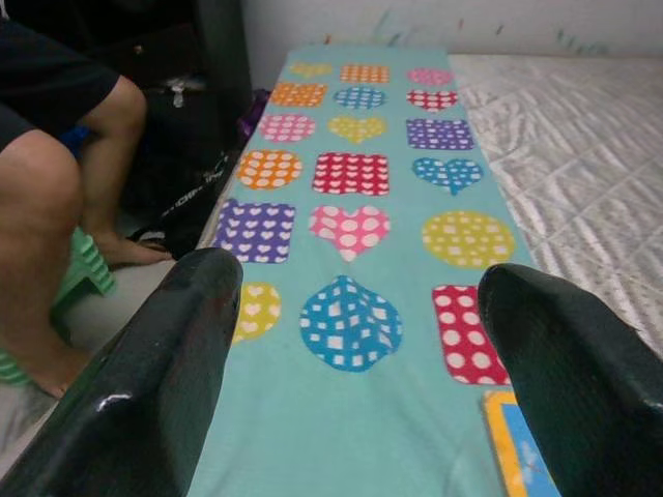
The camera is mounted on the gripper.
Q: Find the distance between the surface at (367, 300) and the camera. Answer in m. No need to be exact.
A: 0.53 m
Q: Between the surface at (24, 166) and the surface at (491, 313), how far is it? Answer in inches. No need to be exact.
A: 27 in
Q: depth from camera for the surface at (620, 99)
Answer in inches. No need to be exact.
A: 41 in
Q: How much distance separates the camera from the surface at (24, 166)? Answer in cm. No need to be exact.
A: 59 cm
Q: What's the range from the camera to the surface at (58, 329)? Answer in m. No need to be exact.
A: 0.99 m
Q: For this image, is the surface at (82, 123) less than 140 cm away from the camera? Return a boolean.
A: True
